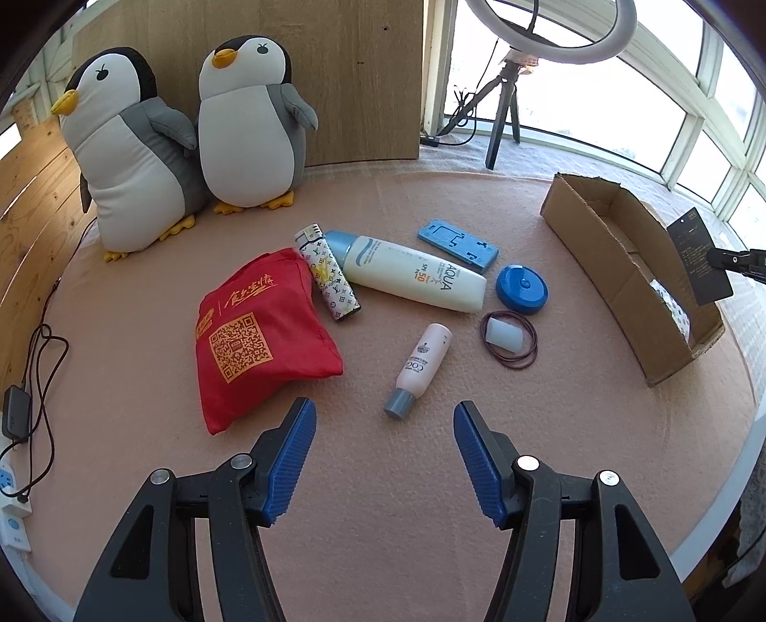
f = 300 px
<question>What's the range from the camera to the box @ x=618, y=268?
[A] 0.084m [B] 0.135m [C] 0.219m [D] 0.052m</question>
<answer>C</answer>
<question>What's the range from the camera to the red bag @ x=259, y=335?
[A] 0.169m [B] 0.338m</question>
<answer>A</answer>
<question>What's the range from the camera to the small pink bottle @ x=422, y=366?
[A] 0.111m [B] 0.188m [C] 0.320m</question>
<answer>B</answer>
